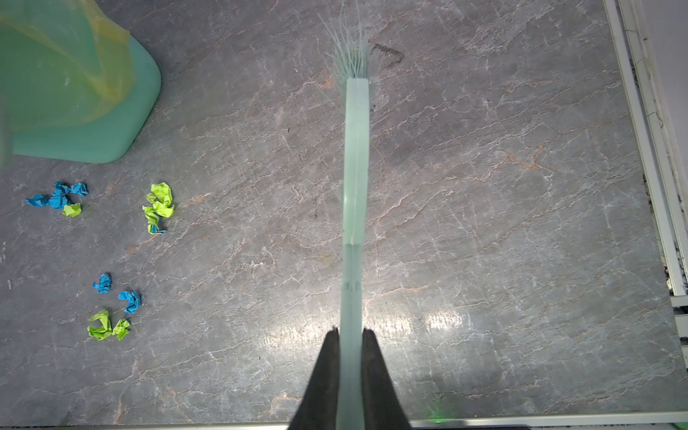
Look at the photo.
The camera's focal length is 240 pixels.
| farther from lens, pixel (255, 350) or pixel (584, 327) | pixel (255, 350) |
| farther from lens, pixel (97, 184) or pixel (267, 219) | pixel (97, 184) |
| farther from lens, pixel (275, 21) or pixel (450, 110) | pixel (275, 21) |
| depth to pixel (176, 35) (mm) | 365 |
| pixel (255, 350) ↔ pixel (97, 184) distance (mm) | 359 |
